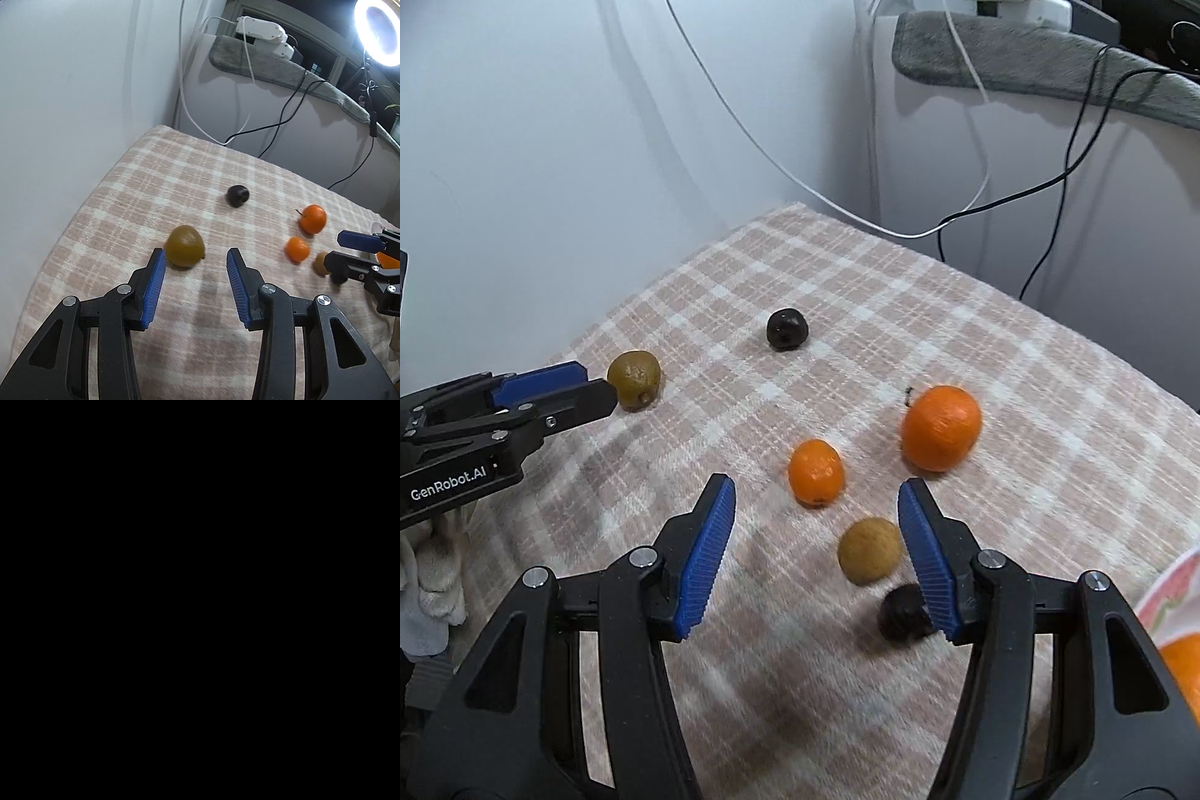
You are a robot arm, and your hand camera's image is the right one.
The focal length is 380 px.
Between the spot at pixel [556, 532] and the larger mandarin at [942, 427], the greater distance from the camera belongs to the spot at pixel [556, 532].
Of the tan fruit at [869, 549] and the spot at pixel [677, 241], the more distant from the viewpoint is the spot at pixel [677, 241].
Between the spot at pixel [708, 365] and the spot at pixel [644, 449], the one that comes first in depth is the spot at pixel [644, 449].
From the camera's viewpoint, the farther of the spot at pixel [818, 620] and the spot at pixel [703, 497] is the spot at pixel [818, 620].
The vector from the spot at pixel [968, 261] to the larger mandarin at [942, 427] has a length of 34.0 cm.
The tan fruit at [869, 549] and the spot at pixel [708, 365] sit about 14.5 cm from each other.
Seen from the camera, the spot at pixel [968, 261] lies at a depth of 39.8 cm.
